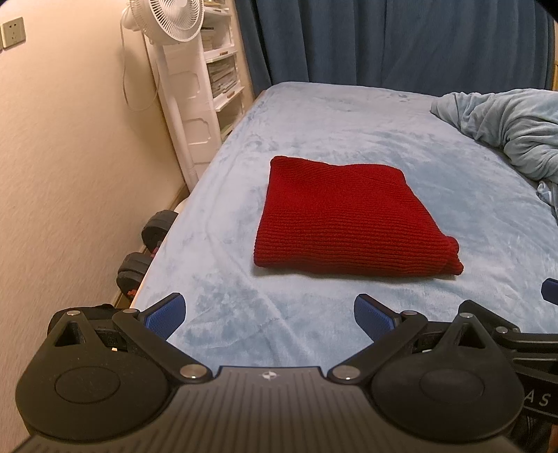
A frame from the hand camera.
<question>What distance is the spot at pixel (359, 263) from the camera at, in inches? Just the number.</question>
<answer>13.2</answer>
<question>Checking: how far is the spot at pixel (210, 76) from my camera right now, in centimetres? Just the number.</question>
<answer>101.6</answer>
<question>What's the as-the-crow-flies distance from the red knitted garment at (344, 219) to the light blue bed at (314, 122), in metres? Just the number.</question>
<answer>0.604</answer>
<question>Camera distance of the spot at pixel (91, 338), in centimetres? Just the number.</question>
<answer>6.0</answer>
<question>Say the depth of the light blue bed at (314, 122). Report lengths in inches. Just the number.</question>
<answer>32.7</answer>
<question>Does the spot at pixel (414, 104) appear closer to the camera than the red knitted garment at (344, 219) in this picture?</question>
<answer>No</answer>
